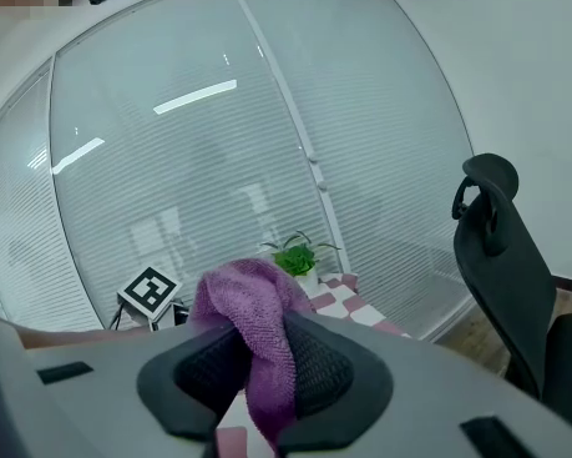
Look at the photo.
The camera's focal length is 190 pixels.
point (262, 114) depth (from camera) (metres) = 0.651
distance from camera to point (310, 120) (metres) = 0.682
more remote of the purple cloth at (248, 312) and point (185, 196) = point (185, 196)
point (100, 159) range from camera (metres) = 0.532
